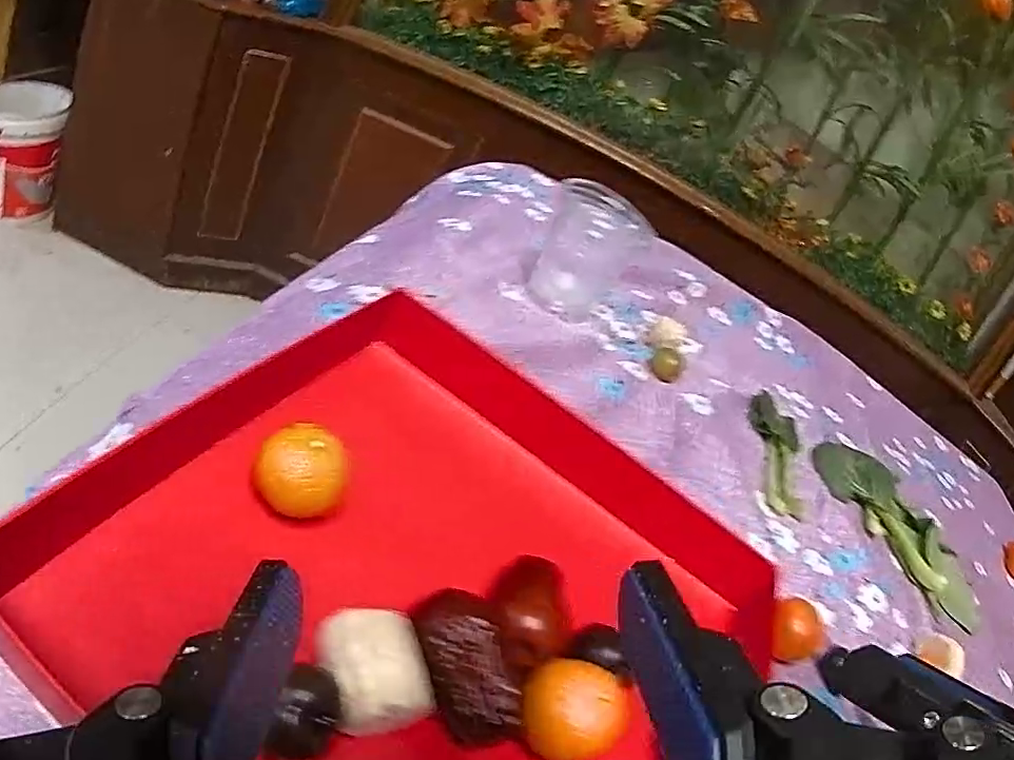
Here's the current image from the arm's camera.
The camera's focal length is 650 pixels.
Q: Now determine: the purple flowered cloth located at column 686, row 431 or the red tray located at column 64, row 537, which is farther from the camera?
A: the purple flowered cloth
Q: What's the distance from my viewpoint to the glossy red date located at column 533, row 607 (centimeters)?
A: 20.8 centimeters
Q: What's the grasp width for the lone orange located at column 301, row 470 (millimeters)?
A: 34 millimeters
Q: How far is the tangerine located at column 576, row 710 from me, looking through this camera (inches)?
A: 7.2 inches
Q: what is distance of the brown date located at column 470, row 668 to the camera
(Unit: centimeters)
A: 18.0 centimeters
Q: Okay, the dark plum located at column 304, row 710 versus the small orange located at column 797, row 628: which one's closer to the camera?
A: the dark plum
